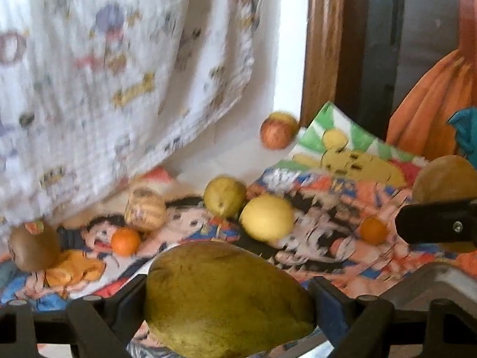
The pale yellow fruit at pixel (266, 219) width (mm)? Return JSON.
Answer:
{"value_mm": 62}
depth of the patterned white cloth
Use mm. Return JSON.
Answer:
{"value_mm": 281}
